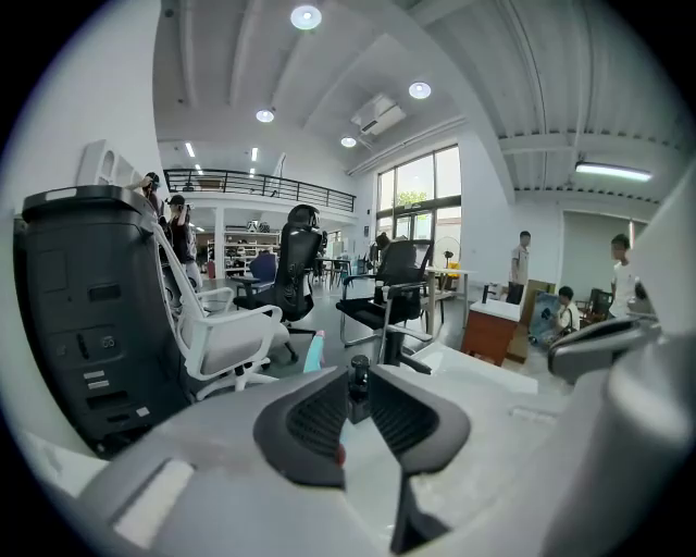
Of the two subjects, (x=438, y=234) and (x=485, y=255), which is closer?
(x=485, y=255)

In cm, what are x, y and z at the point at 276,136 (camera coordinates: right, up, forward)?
(-244.6, 480.8, 406.3)

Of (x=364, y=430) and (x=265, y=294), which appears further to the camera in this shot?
(x=265, y=294)

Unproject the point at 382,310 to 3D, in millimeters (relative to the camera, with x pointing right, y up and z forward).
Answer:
(209, -191, 1081)

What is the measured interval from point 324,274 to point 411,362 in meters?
4.590

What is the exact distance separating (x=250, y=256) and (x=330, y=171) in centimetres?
419.8

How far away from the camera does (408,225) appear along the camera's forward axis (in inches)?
192.94

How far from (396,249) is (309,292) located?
0.813 meters

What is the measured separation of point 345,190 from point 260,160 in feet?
10.690

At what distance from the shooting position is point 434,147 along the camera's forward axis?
3505mm

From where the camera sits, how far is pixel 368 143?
4.504 meters

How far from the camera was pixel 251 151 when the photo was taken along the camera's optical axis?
4000mm

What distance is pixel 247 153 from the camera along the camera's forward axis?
3975 millimetres

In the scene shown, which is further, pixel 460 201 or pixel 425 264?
pixel 460 201

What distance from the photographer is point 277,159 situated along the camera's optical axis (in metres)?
4.550

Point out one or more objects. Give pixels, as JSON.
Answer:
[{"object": "bottle", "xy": [315, 354]}]

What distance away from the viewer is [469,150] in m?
2.760

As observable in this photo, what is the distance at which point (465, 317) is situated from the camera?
5.965 ft
